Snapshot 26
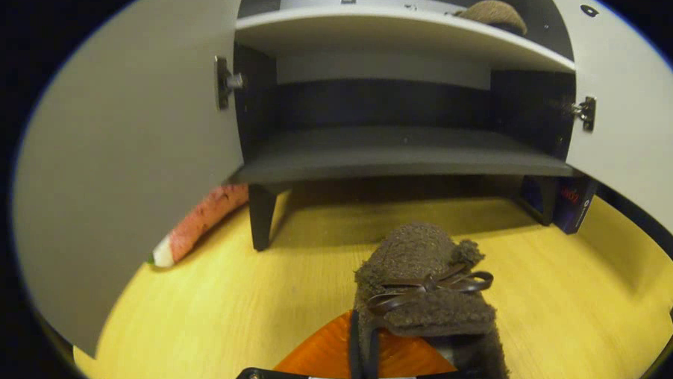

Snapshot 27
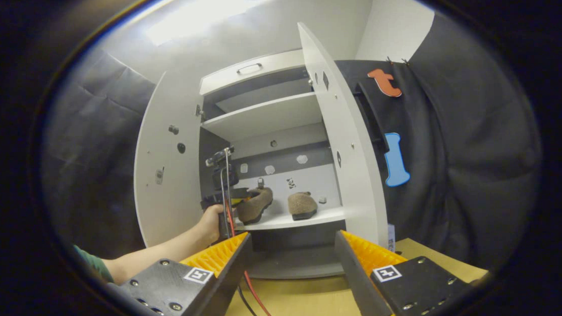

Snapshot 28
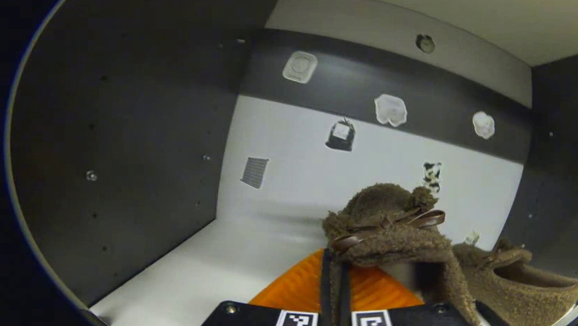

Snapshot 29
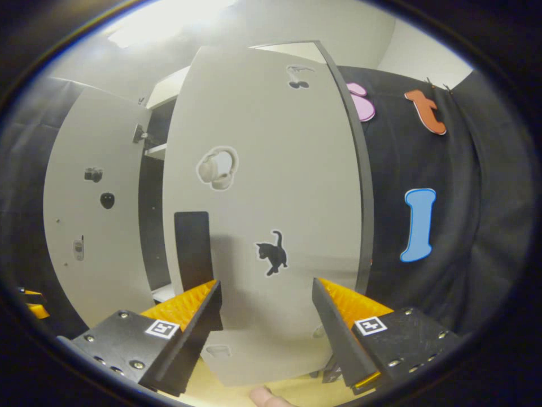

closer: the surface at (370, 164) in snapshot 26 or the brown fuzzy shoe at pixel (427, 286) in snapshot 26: The brown fuzzy shoe at pixel (427, 286) in snapshot 26.
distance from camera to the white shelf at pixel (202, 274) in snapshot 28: 19.0 centimeters.
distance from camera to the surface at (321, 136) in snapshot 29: 21.9 centimeters.
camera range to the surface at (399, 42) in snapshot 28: 24.3 centimeters.
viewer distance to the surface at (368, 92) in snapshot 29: 53.6 centimeters.
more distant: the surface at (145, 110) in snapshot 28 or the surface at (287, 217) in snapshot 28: The surface at (287, 217) in snapshot 28.
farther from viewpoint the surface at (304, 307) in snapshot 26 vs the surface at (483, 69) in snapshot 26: The surface at (483, 69) in snapshot 26.
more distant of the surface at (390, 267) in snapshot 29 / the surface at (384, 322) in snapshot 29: The surface at (390, 267) in snapshot 29.
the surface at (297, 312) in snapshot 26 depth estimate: 20.5 centimeters.
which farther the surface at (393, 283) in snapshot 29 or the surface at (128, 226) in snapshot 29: The surface at (393, 283) in snapshot 29.
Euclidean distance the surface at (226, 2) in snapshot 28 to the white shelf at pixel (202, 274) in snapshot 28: 29.9 centimeters.
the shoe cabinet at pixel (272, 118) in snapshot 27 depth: 68.7 centimeters.
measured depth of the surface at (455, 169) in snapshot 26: 23.1 centimeters.
